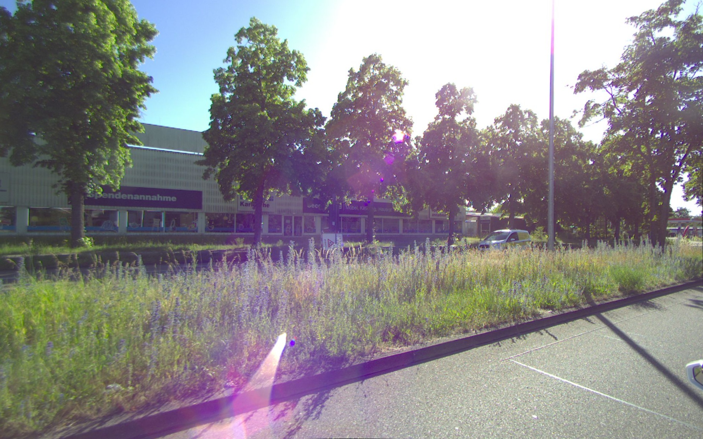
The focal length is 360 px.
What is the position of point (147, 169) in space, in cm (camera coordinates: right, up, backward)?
(-1639, 401, -2853)

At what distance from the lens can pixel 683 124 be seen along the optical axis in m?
14.3

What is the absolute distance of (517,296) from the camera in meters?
5.89

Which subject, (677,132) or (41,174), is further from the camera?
(41,174)

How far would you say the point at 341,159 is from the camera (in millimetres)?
27992

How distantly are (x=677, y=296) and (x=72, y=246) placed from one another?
23.8 meters

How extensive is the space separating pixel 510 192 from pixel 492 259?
33141mm

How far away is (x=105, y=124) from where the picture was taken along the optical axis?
1815 cm

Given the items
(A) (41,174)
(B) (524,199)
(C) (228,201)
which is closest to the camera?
(A) (41,174)

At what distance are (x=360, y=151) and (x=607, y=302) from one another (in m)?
21.1

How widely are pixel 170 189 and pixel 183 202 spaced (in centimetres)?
140

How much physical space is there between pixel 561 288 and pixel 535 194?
127 feet

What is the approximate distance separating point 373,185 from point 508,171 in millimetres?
15658

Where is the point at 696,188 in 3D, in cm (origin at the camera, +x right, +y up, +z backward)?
(2394, 224, -2522)

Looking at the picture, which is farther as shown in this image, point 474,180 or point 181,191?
point 474,180

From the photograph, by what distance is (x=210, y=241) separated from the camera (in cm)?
2676

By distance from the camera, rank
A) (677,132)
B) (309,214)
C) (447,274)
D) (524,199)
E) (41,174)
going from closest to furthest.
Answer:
(447,274) → (677,132) → (41,174) → (309,214) → (524,199)

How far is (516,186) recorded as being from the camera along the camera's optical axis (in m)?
37.0

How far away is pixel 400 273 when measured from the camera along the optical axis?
6.72 metres

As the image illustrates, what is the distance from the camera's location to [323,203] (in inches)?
1209

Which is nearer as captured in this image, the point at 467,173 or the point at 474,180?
the point at 467,173

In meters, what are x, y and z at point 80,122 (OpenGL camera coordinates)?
(-14.94, 5.21, -19.64)

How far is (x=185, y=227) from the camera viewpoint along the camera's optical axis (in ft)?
99.2
